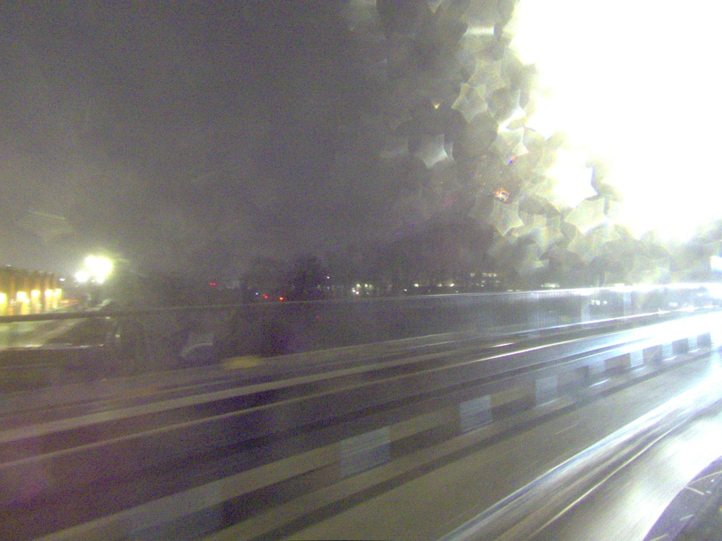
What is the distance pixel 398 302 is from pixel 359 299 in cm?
81

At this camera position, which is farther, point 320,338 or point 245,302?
point 320,338

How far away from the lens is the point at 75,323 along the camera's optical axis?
4359 millimetres

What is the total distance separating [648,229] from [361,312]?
12.5 meters

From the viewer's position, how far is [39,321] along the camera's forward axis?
4113 mm

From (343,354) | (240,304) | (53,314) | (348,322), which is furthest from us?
(343,354)

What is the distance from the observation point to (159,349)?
65.9 m

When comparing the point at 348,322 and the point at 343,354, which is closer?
the point at 348,322

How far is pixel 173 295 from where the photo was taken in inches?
2318

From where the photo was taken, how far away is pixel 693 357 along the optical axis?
296 inches

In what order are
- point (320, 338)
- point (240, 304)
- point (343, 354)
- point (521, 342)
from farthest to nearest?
point (320, 338), point (343, 354), point (521, 342), point (240, 304)

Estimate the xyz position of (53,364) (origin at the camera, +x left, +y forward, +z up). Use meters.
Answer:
(25.01, 35.30, -7.32)

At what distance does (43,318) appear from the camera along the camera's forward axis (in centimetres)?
411

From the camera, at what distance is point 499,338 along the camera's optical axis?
966 cm

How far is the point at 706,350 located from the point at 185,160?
9.47 metres

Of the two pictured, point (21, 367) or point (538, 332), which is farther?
point (21, 367)

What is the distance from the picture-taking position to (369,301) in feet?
23.1

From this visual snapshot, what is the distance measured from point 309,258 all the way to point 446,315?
48.1m

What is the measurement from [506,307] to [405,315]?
2.88 m

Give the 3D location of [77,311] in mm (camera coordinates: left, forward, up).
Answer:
(2801, 4305, -391)

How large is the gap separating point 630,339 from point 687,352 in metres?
3.00

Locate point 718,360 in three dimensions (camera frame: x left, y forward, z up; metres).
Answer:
(-5.66, 7.42, -1.38)

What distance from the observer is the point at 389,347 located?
68.4 metres
